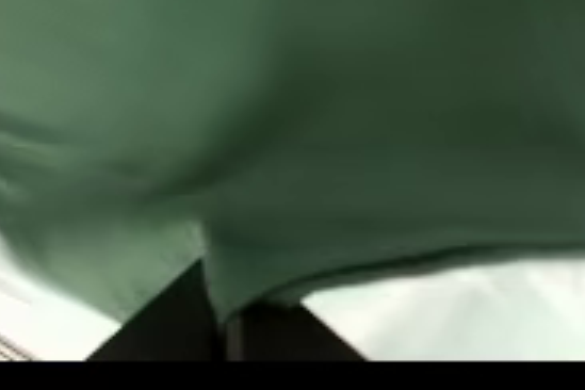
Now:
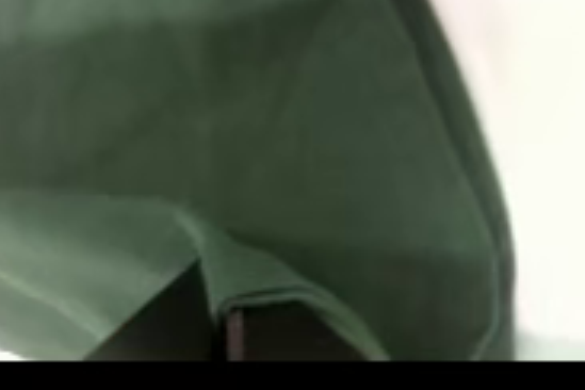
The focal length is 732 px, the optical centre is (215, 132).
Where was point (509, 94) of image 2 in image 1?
out of view
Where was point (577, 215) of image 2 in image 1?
out of view
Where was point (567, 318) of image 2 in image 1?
out of view
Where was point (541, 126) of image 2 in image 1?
out of view
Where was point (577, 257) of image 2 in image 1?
out of view
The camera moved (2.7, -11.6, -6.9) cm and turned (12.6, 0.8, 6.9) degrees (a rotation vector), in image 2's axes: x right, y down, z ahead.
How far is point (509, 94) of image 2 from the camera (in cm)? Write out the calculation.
Same point in image 1: out of view, so can't triangulate
Estimated depth: about 18.2 cm
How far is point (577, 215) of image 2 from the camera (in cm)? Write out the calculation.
Same point in image 1: out of view, so can't triangulate
Estimated depth: about 18.3 cm
